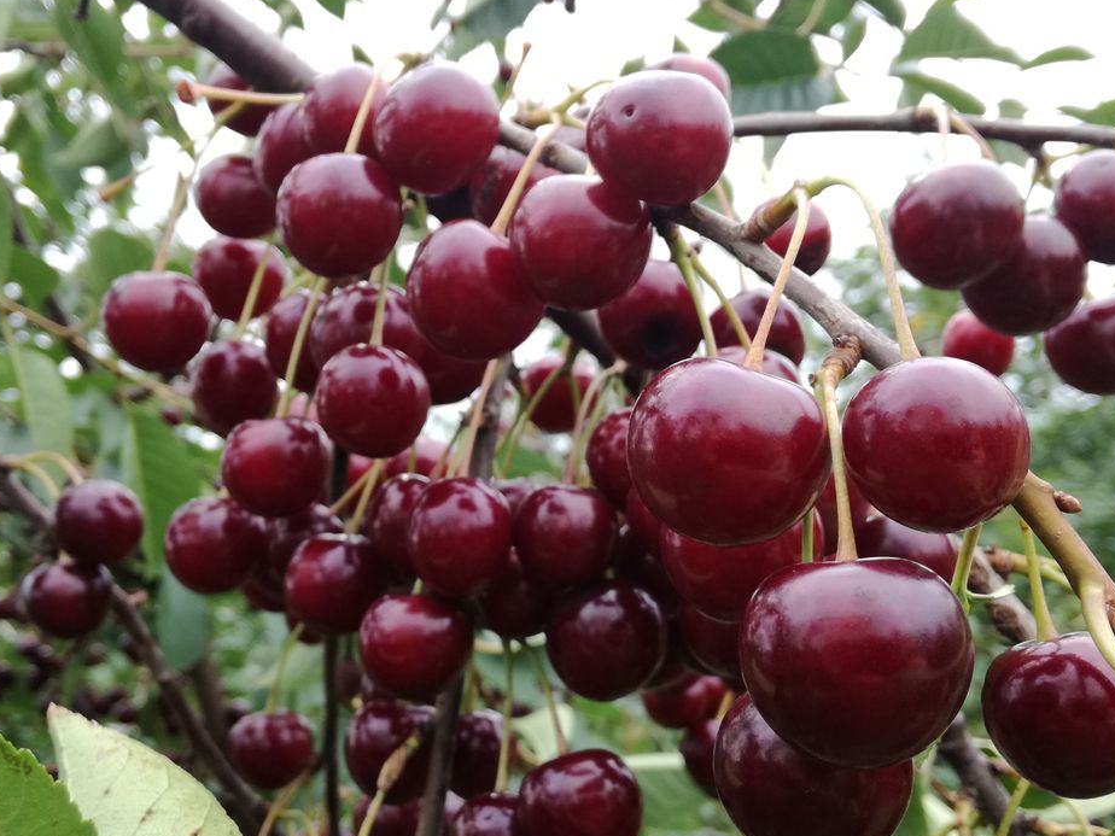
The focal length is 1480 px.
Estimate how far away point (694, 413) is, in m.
0.146
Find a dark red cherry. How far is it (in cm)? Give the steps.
Location: (858, 658)
Edges: (741, 646), (969, 671)
Size in the image = √((969 - 741)² + (671 - 646)²) = 229 px
Real size ≈ 2.2 cm
Depth = focal length × real size / size in the image = 1480 × 2.2 / 229 = 14.2 cm
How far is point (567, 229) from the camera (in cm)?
18.5
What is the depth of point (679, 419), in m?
0.146
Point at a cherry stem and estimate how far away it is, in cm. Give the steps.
Location: (780, 281)
Edges: (749, 369), (809, 193)
Size in the image = √((809 - 749)² + (369 - 193)²) = 186 px
Real size ≈ 1.9 cm
Depth = focal length × real size / size in the image = 1480 × 1.9 / 186 = 15.1 cm
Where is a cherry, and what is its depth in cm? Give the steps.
Location: (727, 451)
Edges: (629, 421), (825, 480)
Size in the image = √((825 - 629)² + (480 - 421)²) = 205 px
Real size ≈ 2.0 cm
Depth = focal length × real size / size in the image = 1480 × 2.0 / 205 = 14.4 cm
